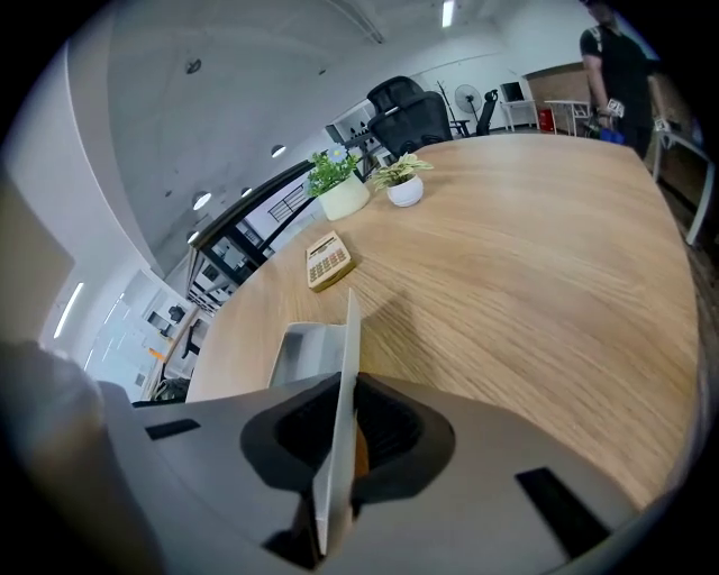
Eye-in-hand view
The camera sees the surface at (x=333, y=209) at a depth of forty-one centimetres.
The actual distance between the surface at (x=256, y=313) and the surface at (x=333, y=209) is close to thirty-one centimetres.
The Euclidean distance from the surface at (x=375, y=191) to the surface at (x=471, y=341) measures forty-seven centimetres.
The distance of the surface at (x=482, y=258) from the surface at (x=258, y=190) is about ninety-nine centimetres.
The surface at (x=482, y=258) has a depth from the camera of thirteen centimetres.
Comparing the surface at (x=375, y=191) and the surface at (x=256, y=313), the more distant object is the surface at (x=375, y=191).
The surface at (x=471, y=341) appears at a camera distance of ten centimetres.
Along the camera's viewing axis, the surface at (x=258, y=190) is seventy-three centimetres out.
